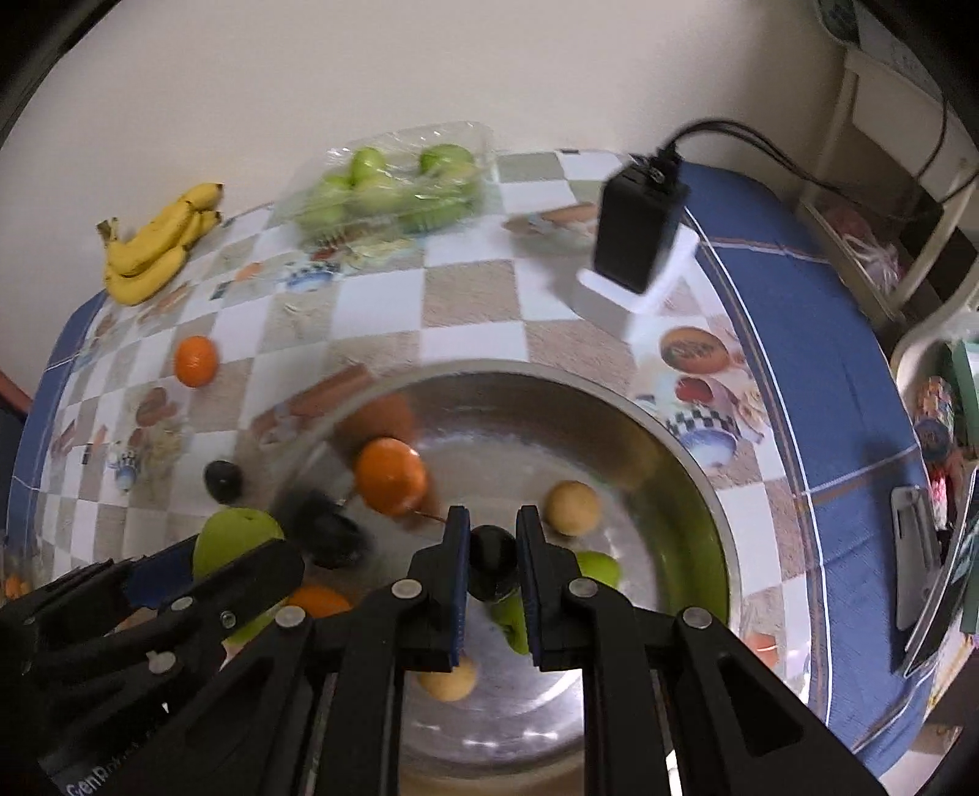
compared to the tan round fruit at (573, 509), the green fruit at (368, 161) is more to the left in this shot.
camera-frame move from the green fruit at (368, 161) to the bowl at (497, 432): 12.3 centimeters to the right, 26.1 centimeters down and 9.3 centimeters back
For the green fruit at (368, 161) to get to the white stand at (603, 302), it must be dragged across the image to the right.
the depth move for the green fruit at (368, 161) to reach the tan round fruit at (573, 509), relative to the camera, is closer
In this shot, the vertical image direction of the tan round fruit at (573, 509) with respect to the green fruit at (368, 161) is down.
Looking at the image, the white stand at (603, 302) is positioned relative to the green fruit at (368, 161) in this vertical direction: down.
